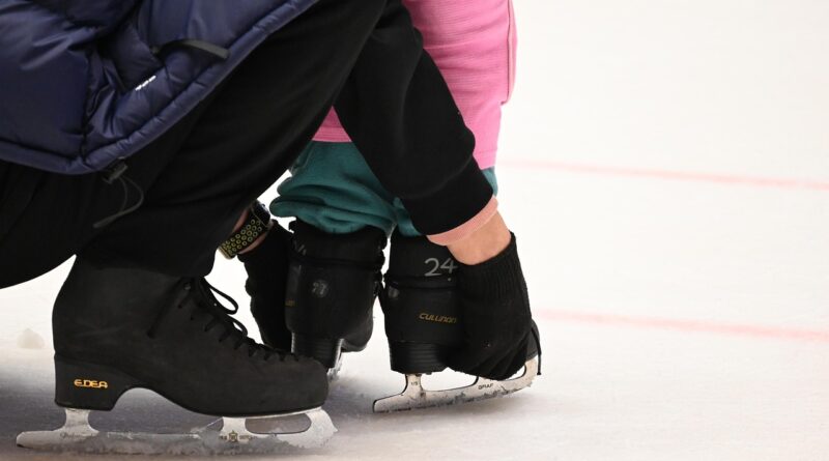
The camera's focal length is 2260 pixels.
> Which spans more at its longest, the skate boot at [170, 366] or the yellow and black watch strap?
skate boot
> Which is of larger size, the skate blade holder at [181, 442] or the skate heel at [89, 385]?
skate blade holder
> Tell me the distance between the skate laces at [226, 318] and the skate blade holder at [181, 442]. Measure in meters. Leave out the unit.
0.13
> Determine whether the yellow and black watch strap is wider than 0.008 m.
Yes
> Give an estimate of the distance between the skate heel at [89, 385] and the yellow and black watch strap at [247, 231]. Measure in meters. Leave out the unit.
0.35
